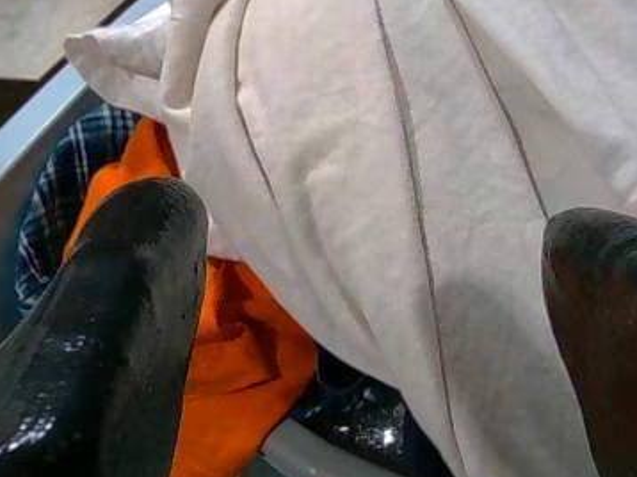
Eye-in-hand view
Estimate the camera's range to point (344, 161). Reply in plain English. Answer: Relative to the camera, point (344, 161) sits at a depth of 192 millimeters.
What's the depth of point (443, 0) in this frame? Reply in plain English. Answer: Seen from the camera, point (443, 0) lies at a depth of 202 millimeters.
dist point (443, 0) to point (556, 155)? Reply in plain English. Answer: Point (443, 0) and point (556, 155) sit about 57 millimeters from each other.
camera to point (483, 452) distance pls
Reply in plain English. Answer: The z-distance from the camera to point (483, 452) is 178 millimeters.
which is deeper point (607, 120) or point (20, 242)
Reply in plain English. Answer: From the camera's viewpoint, the farther of point (607, 120) and point (20, 242) is point (20, 242).
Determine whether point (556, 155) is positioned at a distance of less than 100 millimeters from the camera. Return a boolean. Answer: False
